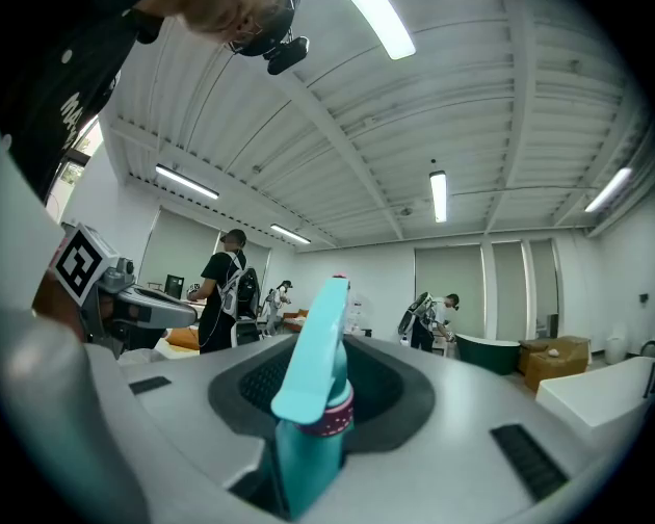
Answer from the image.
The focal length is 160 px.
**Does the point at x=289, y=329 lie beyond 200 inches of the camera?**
no

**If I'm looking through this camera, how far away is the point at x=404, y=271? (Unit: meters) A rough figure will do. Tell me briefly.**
The range from the camera to the point at x=404, y=271 is 3.51 meters.

